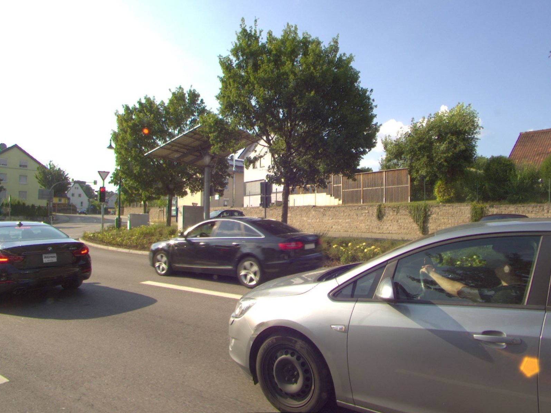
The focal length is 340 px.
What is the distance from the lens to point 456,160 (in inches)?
835

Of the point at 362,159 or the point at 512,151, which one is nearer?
the point at 362,159

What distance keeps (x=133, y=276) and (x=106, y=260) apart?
3832mm

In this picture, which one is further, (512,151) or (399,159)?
(512,151)

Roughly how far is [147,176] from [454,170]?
61.5 feet

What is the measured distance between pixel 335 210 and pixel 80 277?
22586 mm

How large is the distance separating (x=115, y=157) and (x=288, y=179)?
1098cm

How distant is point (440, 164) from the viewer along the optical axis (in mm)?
21641

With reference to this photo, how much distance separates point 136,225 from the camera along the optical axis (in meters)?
24.7

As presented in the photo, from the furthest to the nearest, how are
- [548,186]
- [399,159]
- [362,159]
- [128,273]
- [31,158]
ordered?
[31,158], [399,159], [548,186], [362,159], [128,273]

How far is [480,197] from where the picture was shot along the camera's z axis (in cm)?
2028

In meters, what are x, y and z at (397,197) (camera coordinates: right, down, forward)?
(9.35, -0.69, 25.58)

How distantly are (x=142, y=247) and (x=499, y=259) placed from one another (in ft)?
44.6

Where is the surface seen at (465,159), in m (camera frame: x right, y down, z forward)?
(12.40, -2.93, 21.92)

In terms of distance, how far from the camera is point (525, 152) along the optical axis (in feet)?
114

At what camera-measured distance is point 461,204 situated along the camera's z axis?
20.0 meters

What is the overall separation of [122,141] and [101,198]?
9944 millimetres

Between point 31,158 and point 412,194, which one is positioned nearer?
point 412,194

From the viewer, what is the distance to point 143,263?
424 inches

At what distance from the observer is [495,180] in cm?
1966

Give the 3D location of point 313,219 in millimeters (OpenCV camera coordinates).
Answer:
(3260, 1087, 29088)

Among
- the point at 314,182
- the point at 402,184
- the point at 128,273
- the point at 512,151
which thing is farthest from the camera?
the point at 512,151

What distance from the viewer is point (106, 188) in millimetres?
25772
